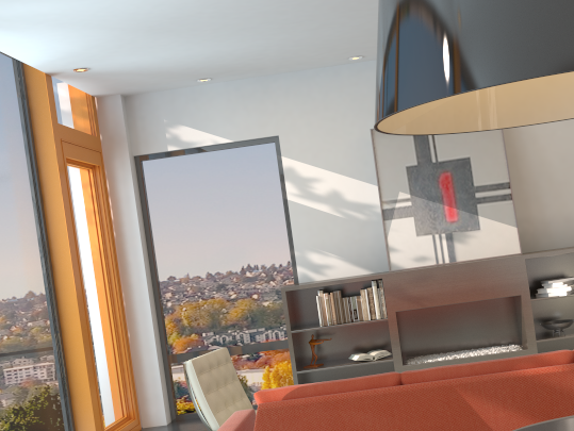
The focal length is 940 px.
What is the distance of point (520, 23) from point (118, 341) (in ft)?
26.3

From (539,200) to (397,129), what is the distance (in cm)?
748

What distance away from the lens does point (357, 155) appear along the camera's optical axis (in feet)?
29.3

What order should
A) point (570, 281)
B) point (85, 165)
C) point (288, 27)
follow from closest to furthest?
point (288, 27) < point (570, 281) < point (85, 165)

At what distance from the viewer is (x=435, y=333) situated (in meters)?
8.14

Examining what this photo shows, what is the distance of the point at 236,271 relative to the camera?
9.10 m

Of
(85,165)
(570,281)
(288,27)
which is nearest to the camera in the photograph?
(288,27)

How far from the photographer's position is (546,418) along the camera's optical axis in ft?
13.1

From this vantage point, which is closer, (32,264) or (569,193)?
(32,264)

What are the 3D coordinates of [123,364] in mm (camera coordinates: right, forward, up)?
(-1516, 8819, -1385)

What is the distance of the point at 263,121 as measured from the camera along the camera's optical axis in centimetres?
904

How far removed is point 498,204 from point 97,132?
376 centimetres

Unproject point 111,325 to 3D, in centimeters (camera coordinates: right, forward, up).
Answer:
(-162, 883, -102)

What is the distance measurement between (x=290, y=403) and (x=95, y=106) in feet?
18.3

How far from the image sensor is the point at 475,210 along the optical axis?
27.9ft

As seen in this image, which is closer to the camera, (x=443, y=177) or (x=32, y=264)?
(x=32, y=264)

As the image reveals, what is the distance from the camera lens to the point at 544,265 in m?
8.55

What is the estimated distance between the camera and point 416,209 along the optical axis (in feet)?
28.1

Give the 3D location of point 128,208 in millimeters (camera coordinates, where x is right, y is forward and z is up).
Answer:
(-1487, 9034, 65)

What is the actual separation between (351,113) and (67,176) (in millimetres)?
2687

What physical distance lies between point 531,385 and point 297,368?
454 cm

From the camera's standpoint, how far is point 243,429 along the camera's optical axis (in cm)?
469
